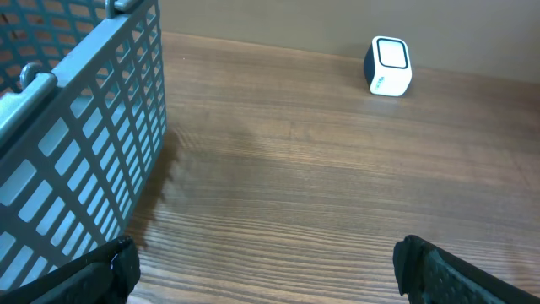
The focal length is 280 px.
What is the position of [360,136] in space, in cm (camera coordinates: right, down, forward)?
(18.0, -3.3, 55.2)

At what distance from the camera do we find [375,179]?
0.49 meters

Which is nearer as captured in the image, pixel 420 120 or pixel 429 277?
pixel 429 277

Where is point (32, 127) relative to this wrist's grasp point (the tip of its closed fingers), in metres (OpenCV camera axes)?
(-0.137, -0.048, 0.062)

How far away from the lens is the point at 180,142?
1.576 feet

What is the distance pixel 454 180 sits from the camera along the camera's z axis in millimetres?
514

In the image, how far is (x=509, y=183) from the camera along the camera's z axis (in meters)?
0.53

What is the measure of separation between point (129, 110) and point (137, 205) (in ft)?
0.57

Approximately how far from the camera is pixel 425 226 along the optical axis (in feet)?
1.45

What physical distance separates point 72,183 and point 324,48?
2.165 feet

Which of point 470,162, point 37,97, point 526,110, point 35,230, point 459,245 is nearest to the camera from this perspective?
point 37,97

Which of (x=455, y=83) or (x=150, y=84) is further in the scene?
(x=455, y=83)

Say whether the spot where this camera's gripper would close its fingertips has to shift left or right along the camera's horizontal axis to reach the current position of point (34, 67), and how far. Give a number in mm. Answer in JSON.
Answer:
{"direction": "left", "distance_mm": 140}

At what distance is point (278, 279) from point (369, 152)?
299 mm

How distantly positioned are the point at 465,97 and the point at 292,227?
593 millimetres

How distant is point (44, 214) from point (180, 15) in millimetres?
612

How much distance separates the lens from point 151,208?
0.40 meters

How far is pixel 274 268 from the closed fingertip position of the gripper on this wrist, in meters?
0.30

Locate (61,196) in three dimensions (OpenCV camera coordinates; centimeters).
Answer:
(-15.6, 3.2, 20.1)

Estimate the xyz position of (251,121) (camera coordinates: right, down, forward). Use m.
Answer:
(-0.038, -0.062, 0.537)

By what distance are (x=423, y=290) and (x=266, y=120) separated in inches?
18.69

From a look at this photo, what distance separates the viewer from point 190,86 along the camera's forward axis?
0.57 m

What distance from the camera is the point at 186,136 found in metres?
0.49

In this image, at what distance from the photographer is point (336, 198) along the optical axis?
1.490 feet

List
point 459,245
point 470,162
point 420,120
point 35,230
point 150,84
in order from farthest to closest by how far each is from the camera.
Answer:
1. point 420,120
2. point 470,162
3. point 459,245
4. point 150,84
5. point 35,230

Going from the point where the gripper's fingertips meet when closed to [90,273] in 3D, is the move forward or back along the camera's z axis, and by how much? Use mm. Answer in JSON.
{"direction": "back", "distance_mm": 24}

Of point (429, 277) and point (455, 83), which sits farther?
point (455, 83)
